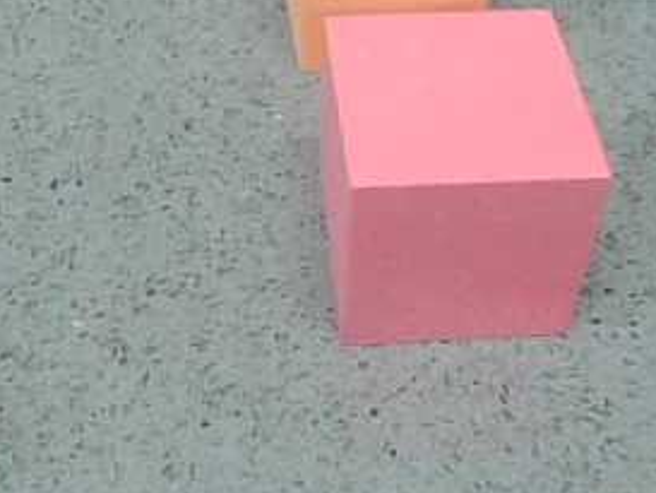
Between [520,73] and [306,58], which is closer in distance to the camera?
[520,73]

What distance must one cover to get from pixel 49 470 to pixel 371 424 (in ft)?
0.25

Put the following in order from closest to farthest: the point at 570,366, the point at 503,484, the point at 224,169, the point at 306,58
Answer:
1. the point at 503,484
2. the point at 570,366
3. the point at 224,169
4. the point at 306,58

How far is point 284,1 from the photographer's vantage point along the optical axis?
15.63 inches

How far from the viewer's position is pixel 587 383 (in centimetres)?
30.1

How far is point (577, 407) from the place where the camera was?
0.972 feet

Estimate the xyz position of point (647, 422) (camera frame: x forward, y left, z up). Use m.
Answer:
(0.294, -0.078, -0.042)

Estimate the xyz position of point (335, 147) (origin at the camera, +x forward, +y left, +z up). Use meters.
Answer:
(0.293, -0.002, 0.025)

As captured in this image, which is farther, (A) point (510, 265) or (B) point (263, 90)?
(B) point (263, 90)

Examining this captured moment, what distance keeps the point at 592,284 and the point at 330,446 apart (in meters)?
0.09

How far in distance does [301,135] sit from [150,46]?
64mm

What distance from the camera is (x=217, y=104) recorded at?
0.36 meters

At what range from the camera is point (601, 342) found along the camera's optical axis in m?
0.31

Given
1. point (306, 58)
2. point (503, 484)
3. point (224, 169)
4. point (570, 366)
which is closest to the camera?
point (503, 484)

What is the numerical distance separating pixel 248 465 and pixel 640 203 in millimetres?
138

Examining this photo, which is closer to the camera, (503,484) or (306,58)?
(503,484)

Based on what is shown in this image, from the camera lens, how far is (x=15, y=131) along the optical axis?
13.85 inches

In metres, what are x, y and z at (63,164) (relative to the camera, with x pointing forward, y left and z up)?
(0.344, 0.077, 0.024)

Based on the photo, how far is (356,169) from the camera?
263 millimetres

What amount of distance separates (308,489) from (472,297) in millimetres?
61

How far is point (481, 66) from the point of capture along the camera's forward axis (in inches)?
11.24

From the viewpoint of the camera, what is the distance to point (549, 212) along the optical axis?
27.1cm

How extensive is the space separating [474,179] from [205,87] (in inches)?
5.17
